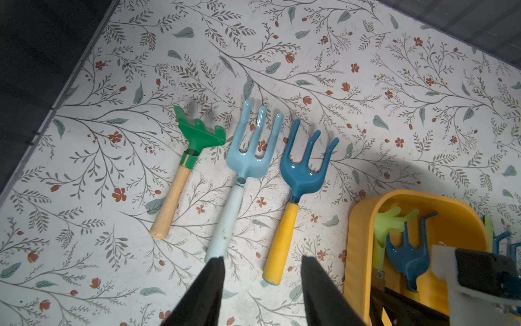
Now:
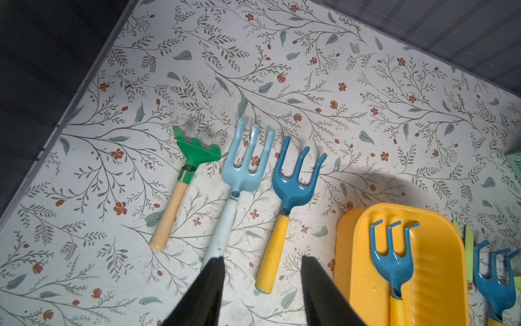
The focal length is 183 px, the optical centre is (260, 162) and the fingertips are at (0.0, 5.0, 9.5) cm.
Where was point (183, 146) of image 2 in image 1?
[185, 129]
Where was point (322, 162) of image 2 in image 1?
[333, 147]
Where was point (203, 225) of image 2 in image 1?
[207, 213]
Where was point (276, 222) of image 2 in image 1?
[284, 211]
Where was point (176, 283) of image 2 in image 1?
[179, 274]
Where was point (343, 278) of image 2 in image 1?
[357, 269]
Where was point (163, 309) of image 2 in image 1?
[165, 300]
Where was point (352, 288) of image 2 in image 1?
[367, 279]
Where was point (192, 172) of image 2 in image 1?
[195, 157]
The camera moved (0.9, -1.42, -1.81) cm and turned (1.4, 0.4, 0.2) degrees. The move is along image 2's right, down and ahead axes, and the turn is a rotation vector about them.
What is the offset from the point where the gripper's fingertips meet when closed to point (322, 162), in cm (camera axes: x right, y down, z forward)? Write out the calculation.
In image 1: (333, 147)
Lens distortion: small, but non-square pixels can throw off triangulation
Depth ≈ 29.8 cm
Right of the camera = (x − centre x) × depth / focal length = (322 − 260) × 29.8 / 183 = 10.1 cm
Down from the camera = (y − centre y) × depth / focal length = (162 − 162) × 29.8 / 183 = 0.0 cm
From the fingertips = (right, down, depth) − fingertips = (10.1, 0.0, 29.8) − (0.0, 5.0, 9.5) = (10.1, -5.0, 20.3) cm
Is that point where the fingertips would close? no
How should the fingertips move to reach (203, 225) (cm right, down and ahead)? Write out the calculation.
In image 1: (207, 213)
Lens distortion: small
Without the rotation = (207, 213) rotated by (-1.4, -0.4, -0.2) degrees = (205, 218)
Parallax in y = 218 − 225 = -7 px, too small to triangulate
Depth ≈ 27.2 cm
Right of the camera ≈ -8.5 cm
Down from the camera ≈ 8.8 cm
From the fingertips = (right, down, depth) − fingertips = (-8.5, 8.8, 27.2) − (0.0, 5.0, 9.5) = (-8.5, 3.8, 17.7) cm
Is that point where the fingertips would close? no
